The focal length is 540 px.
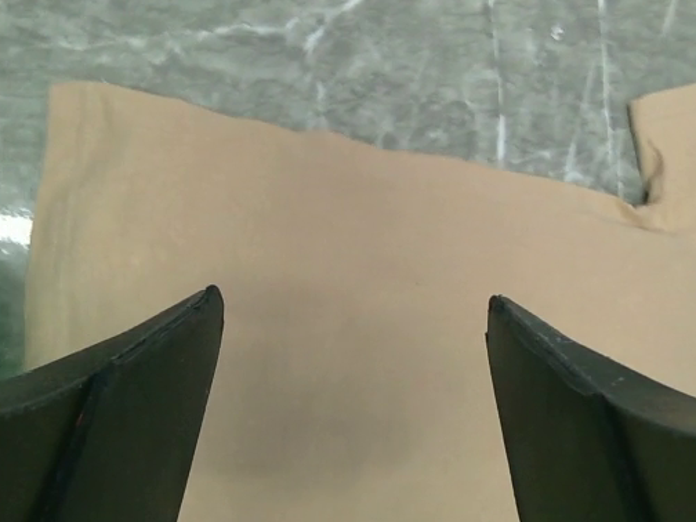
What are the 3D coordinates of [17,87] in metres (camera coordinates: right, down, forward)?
(-0.168, -0.088, 0.278)

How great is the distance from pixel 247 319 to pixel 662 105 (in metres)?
0.36

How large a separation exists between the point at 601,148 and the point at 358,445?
0.28 meters

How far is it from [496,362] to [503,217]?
9.53 inches

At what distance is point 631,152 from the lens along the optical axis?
0.40 metres

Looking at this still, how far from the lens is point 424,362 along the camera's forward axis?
1.125ft

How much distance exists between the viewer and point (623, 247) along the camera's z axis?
397mm

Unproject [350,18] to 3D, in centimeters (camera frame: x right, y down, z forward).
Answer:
(0.1, -15.3, 33.6)

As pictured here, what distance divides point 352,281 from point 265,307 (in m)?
0.06

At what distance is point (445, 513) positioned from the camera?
344 millimetres

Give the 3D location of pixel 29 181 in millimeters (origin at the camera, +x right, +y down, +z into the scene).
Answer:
(-161, -40, 279)

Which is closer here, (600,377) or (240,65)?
(600,377)

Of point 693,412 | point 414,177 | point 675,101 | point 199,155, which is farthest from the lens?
point 675,101

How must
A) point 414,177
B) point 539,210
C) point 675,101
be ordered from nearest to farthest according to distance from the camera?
1. point 414,177
2. point 539,210
3. point 675,101

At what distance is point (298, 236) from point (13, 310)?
0.15 metres

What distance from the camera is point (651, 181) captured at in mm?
409

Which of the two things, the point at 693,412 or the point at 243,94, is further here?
the point at 243,94

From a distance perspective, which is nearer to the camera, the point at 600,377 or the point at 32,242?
the point at 600,377

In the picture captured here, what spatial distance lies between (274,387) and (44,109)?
0.627 ft

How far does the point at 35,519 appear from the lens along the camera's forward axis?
0.241ft

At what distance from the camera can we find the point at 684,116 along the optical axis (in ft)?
1.39

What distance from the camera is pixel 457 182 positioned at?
1.165ft

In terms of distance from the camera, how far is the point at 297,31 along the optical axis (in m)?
0.33
